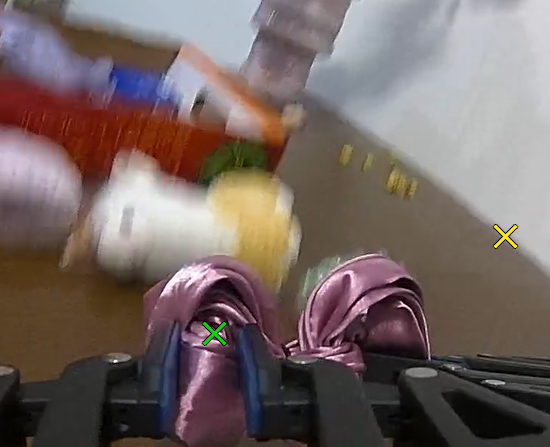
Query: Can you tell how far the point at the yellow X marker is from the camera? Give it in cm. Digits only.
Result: 78.2
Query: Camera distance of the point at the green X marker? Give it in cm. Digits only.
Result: 15.1
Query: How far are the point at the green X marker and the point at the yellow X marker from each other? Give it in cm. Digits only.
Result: 73.0
